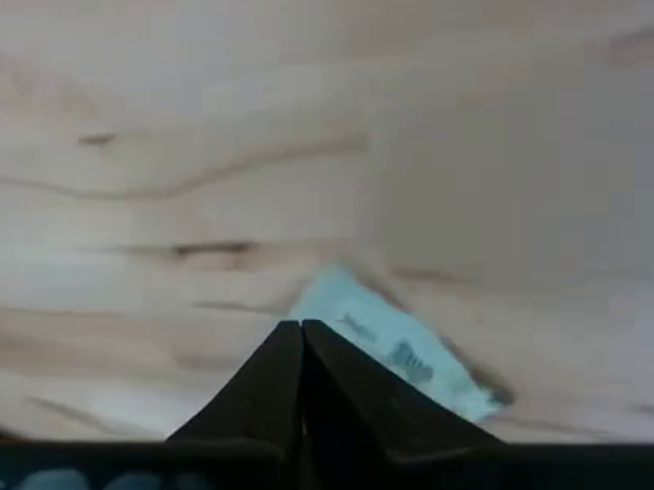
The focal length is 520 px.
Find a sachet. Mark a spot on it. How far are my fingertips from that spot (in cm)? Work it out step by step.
Where the fingertips would meet: at (304, 344), depth ≈ 11.0 cm
Sachet: at (320, 301), depth ≈ 13.2 cm
Ahead = object depth - fingertip depth = 13.2 - 11.0 = 2.2 cm
Right of the fingertips ≈ 0.6 cm
Down from the fingertips ≈ -0.7 cm
Distance = sqrt(ahead^2 + right^2 + down^2) = sqrt(2.2^2 + 0.6^2 + (-0.7)^2) = 2.4 cm
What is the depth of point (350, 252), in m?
0.12
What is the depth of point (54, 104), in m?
0.14
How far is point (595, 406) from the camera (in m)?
0.12
